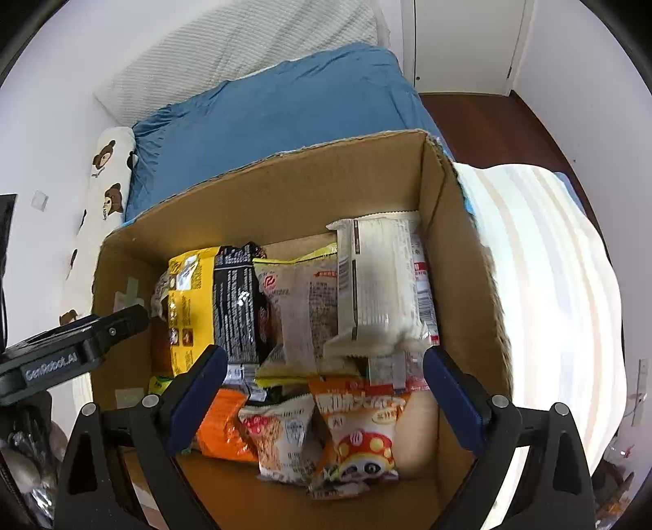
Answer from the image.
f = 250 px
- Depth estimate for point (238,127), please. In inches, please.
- Roughly 30.9 inches.
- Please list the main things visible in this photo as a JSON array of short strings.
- ["cardboard box", "packaged goods", "blue bedding", "striped fabric", "white door", "dark wooden floor", "white walls", "gripper jaws"]
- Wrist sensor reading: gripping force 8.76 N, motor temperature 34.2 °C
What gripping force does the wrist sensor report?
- 8.76 N
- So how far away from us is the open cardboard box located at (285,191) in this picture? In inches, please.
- Its depth is about 6.6 inches.
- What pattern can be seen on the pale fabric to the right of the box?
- The pale fabric bears soft stripes in muted colours.
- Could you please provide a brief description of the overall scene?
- An open cardboard box holding assorted packaged goods stands in front of a bed with blue bedding. Dark gripper jaws with blue pads reach in from the lower part of the view. A white door and a dark floor are visible in the background.
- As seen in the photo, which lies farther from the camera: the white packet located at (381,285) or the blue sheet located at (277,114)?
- I think the blue sheet.
